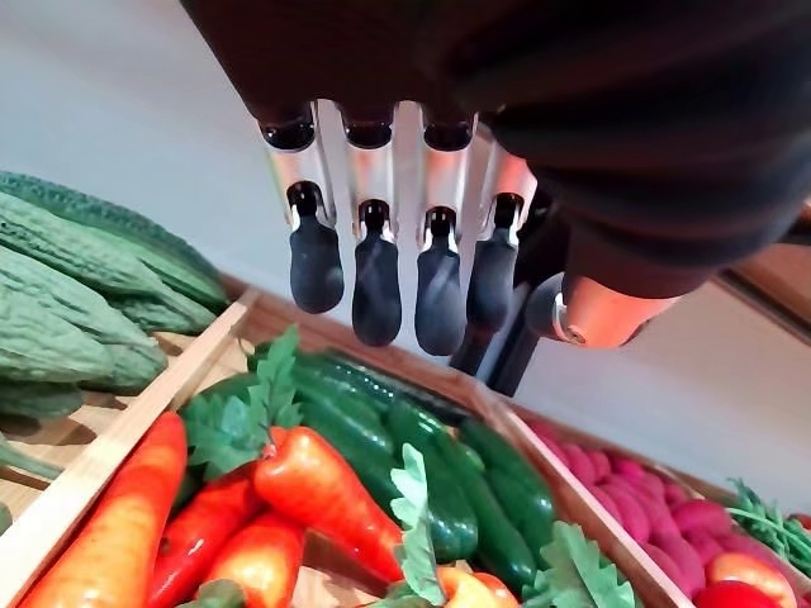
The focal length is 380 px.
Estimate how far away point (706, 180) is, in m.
0.08
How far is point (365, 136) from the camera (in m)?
0.12
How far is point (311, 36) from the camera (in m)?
0.06
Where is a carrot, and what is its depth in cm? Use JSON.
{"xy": [262, 557], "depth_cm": 15.6}
